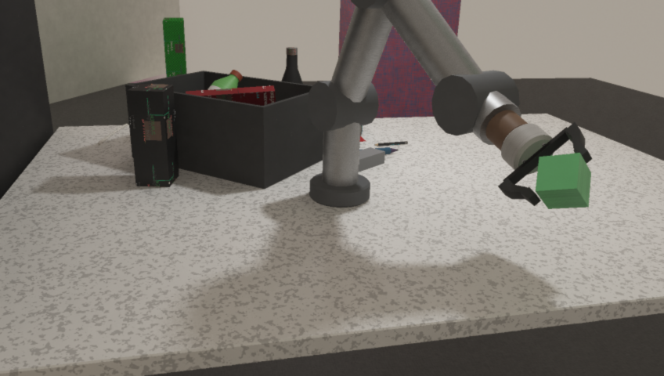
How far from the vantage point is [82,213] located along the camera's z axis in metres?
1.040

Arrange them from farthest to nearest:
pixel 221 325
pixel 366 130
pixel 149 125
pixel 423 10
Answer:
pixel 366 130
pixel 149 125
pixel 423 10
pixel 221 325

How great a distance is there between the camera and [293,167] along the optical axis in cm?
126.2

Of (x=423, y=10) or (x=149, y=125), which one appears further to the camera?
(x=149, y=125)

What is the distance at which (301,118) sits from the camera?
1251mm

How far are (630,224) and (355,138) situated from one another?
0.535 m

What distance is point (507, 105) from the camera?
83.5 centimetres

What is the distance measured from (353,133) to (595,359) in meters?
1.194

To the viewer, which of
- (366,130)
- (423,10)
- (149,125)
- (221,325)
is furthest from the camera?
(366,130)

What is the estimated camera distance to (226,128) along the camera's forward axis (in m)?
1.183

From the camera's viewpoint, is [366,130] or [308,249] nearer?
[308,249]

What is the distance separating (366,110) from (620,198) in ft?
1.875

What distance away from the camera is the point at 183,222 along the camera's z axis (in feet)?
3.338

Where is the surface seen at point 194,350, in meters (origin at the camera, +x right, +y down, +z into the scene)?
(-0.162, 0.191, 0.678)

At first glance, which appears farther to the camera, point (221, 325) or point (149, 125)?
point (149, 125)

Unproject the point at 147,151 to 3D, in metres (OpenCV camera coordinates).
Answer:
(-0.368, -0.073, 1.150)

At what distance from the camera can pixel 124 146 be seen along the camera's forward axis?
143.2cm

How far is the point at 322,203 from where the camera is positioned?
1105 mm

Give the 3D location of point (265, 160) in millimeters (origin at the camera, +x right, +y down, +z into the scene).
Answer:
(-134, -55, 1164)

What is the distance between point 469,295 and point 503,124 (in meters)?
0.247

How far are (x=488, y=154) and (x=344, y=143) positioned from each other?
1.747 feet

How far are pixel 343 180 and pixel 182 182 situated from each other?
1.140 feet

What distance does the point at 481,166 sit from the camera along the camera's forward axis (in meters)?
1.368
